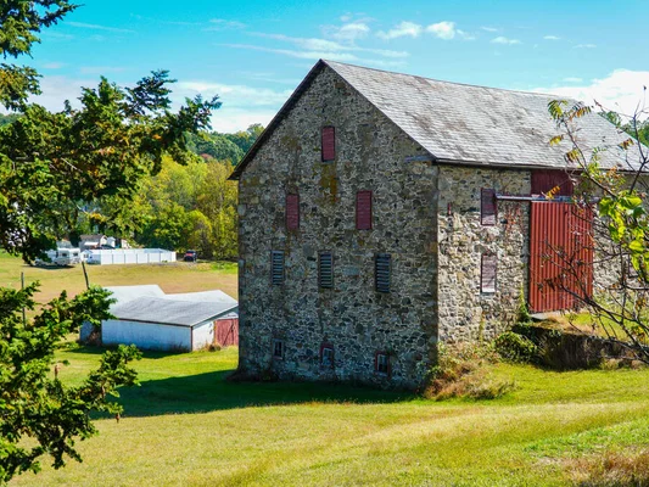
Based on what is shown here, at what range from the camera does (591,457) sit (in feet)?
35.1

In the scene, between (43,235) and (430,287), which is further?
(430,287)

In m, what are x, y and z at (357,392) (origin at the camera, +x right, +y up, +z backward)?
(1.03, -4.67, -23.53)

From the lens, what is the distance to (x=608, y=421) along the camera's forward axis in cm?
1340

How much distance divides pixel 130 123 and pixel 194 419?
1108 centimetres

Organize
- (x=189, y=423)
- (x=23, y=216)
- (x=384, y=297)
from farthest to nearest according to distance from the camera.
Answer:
(x=384, y=297) > (x=189, y=423) > (x=23, y=216)

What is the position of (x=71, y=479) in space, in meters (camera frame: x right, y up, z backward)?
(-4.79, -4.46, -14.32)

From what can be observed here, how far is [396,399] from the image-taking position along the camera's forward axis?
21.8 metres

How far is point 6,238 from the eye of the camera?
33.8 ft

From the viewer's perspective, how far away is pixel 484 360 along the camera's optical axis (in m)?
22.5

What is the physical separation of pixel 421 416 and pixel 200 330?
78.9ft

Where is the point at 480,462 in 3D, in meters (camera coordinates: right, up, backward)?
(2.36, -3.30, -11.33)

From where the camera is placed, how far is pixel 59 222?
11059mm

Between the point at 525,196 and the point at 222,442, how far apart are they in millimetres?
12717

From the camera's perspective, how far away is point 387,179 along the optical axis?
2326 cm

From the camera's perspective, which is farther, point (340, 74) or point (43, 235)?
point (340, 74)

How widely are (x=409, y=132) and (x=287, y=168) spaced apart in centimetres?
554

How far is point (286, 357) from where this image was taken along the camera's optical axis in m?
27.1

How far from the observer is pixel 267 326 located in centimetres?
2773

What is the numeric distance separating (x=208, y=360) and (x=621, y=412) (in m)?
24.7

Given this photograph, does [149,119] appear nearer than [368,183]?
Yes

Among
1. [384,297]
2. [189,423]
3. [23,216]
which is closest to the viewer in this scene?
[23,216]

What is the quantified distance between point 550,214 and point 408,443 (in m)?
13.2
